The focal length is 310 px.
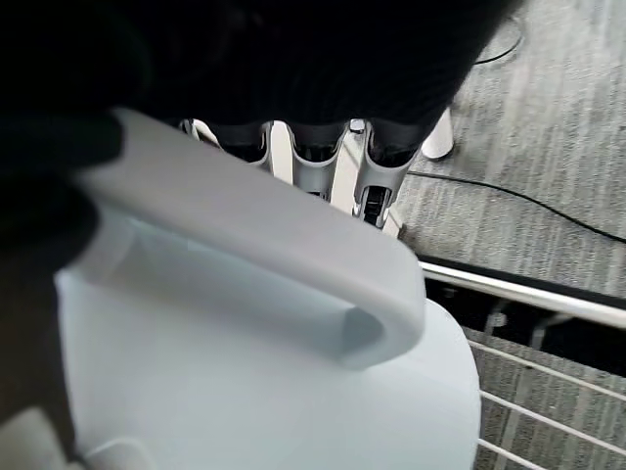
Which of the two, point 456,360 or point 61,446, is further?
point 456,360

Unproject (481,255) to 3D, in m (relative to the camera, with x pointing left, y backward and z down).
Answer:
(-0.363, -0.612, 0.010)

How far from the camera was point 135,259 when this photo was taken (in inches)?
2.98

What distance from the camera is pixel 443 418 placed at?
0.280 feet

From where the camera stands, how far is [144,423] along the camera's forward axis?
0.072 m

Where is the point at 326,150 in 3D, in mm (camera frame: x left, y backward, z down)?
(-8, -93, -30)

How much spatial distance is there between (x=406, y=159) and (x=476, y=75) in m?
0.839

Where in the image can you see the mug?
(263, 372)

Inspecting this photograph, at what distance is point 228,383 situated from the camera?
0.240 ft

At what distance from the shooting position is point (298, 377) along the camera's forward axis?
7.7cm

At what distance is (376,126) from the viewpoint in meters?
0.076

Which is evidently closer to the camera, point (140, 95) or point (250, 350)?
point (140, 95)

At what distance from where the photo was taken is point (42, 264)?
2.39 inches

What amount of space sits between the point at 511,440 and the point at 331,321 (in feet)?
2.110

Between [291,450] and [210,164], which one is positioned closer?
[210,164]

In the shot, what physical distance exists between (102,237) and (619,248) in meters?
0.715

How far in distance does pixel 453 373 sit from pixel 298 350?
5.2cm

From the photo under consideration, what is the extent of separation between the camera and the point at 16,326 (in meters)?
0.067
